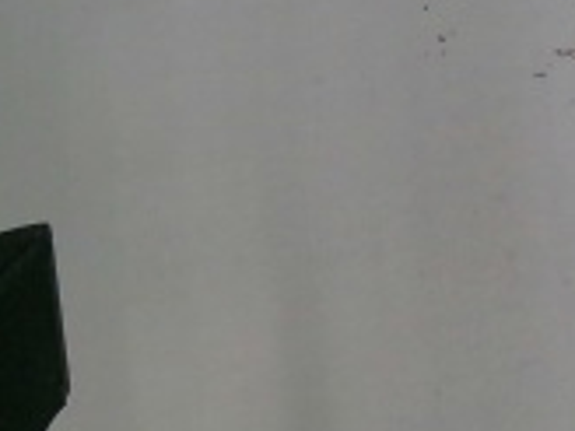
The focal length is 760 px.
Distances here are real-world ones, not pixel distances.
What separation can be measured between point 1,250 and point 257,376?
19.2cm

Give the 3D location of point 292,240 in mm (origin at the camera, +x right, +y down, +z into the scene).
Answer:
(2, 9, 279)

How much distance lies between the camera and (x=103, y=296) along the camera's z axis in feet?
0.897

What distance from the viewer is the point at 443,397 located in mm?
277

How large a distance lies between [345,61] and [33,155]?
0.118 m

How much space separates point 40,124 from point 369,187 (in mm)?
120

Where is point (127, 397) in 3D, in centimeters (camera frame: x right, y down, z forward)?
(-5.5, 6.3, 27.1)

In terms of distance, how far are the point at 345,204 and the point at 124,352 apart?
9.4cm

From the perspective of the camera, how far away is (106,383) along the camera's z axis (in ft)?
0.888

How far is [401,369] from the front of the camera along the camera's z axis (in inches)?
10.91

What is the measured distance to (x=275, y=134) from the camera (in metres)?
0.282

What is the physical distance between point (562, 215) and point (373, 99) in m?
0.086

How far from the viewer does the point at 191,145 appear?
0.919ft

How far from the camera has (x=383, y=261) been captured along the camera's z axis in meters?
0.281

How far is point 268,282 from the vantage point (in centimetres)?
27.7

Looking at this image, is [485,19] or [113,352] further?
[485,19]

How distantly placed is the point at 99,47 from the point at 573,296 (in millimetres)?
199

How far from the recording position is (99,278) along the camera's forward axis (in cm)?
27.4

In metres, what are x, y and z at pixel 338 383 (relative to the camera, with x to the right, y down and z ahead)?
(0.019, 0.061, 0.275)
